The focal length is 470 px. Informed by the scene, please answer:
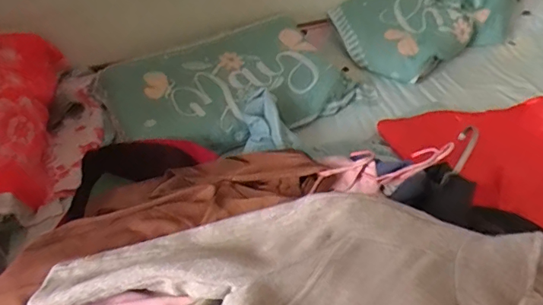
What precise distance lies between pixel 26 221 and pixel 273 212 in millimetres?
651

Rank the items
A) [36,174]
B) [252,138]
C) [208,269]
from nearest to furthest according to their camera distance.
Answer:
[208,269] < [36,174] < [252,138]

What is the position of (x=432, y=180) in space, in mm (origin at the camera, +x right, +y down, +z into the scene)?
(240, 42, 704)

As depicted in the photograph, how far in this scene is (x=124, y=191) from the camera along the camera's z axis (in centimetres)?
97.0

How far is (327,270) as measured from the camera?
554 mm

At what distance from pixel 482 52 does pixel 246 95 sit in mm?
765

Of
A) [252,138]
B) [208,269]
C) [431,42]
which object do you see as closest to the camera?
[208,269]

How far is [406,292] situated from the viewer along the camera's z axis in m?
0.514

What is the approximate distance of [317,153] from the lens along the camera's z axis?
3.653ft

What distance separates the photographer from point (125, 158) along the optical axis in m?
1.143

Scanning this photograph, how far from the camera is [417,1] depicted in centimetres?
144.0

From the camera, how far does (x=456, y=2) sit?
1.485 m

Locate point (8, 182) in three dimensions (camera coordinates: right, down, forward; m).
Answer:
(-0.533, 0.062, 0.940)

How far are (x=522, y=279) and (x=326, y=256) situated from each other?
0.714 ft

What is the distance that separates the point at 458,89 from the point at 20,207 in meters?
1.150

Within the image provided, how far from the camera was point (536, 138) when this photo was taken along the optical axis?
1.064 metres

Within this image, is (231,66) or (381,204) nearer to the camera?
(381,204)

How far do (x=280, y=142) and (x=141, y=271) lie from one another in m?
0.575

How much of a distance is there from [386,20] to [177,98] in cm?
67.2

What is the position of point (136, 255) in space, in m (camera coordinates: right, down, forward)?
(-0.202, 0.154, 0.701)

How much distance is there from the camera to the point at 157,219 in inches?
31.45

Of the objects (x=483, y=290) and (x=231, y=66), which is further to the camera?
(x=231, y=66)

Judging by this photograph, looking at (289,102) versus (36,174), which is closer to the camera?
(36,174)
